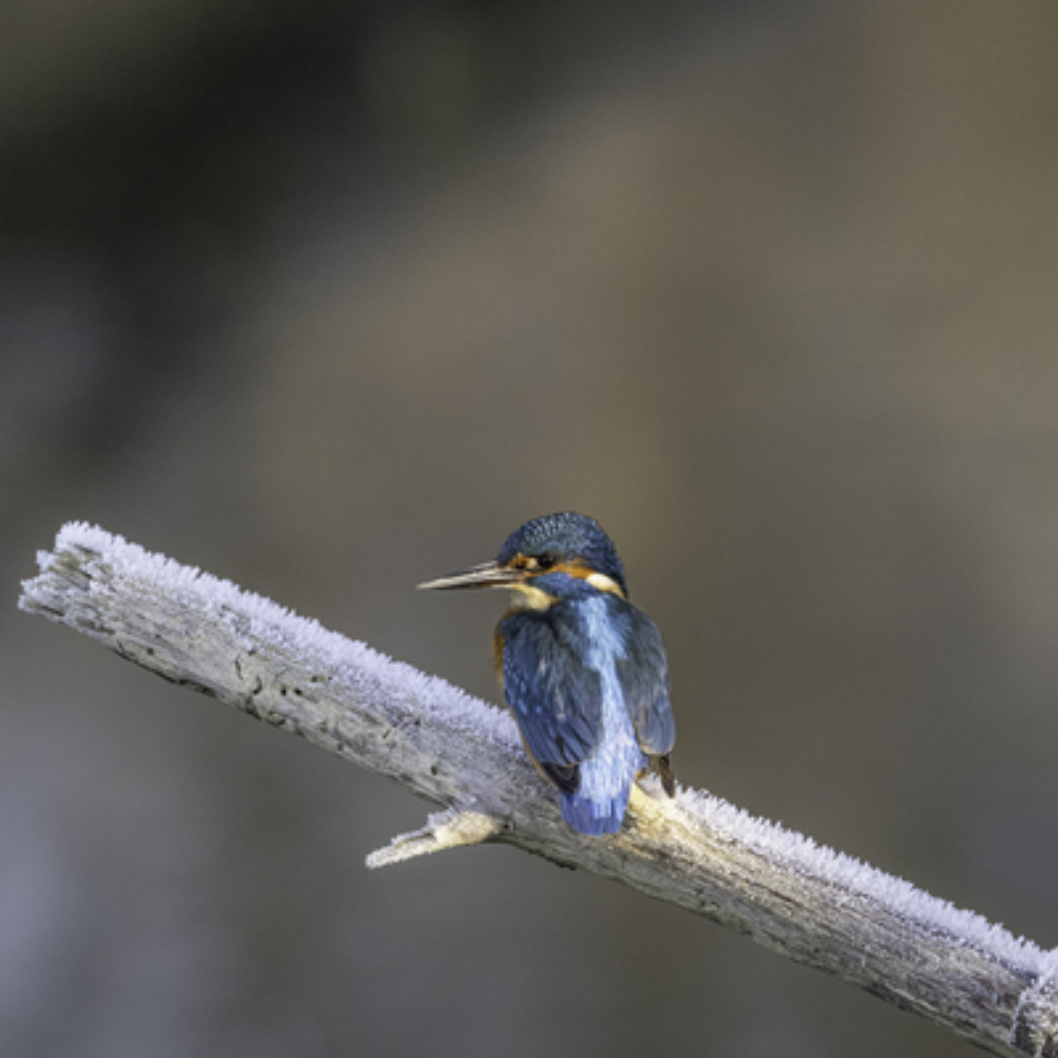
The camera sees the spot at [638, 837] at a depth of 66.4 cm.
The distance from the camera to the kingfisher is 66.8 cm.
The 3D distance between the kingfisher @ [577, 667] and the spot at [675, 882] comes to 8.6 cm.
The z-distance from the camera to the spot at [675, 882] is 66.4 cm.
